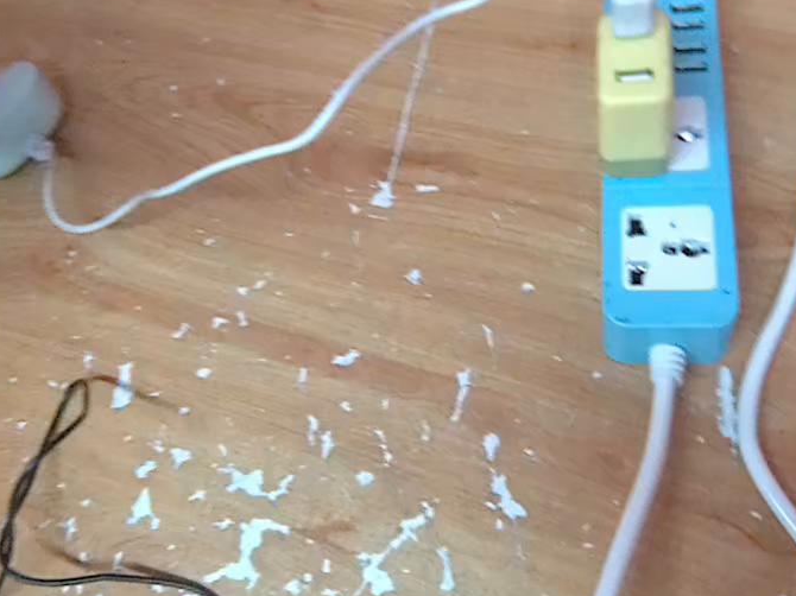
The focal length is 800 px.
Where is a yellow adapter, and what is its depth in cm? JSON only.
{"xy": [637, 57], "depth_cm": 28.4}
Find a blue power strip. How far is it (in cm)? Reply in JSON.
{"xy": [668, 221], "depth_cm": 30.8}
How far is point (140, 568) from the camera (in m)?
0.317
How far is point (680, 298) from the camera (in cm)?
29.4
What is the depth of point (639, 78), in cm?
28.1
